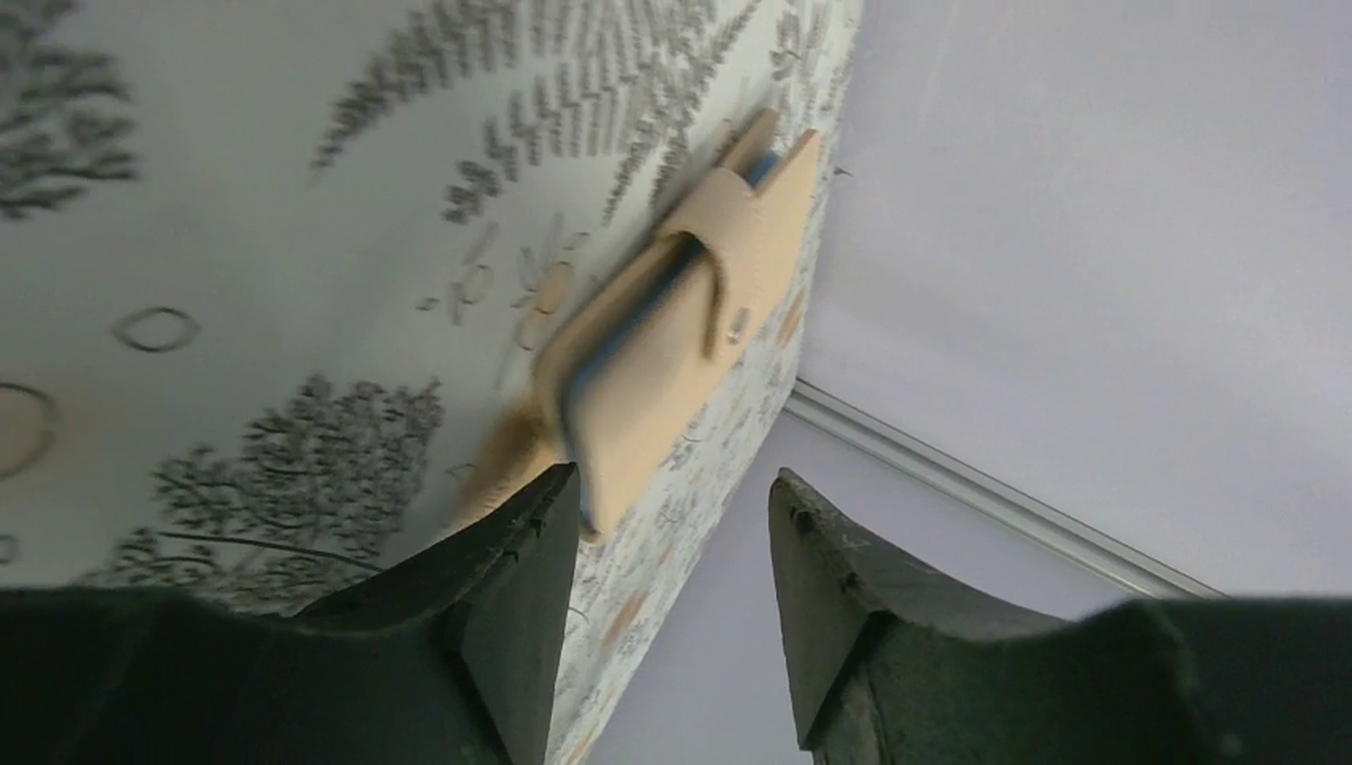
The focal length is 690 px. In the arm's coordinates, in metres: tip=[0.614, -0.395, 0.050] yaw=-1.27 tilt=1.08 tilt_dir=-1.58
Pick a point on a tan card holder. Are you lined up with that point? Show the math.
Tan card holder: pixel (635, 362)
Spot straight below the gripper: (611, 445)
Error right in the image ≈ 0.014 m
Error up in the image ≈ 0.015 m
Image right, in the arm's axes = (cos(yaw), sin(yaw)) = (cos(-1.27), sin(-1.27)) = (0.296, -0.955)
Image up, in the arm's axes = (-sin(yaw), cos(yaw)) = (0.955, 0.296)
Move = error right · image right + error up · image up = 0.014 · (0.296, -0.955) + 0.015 · (0.955, 0.296) = (0.018, -0.009) m
Target = tip + move = (0.614, -0.395) + (0.018, -0.009) = (0.632, -0.404) m
Length of the move = √(0.018² + (-0.009)²) = 0.02012 m
Lined up (within 0.02 m)? 0.02012 ≥ 0.02, so no
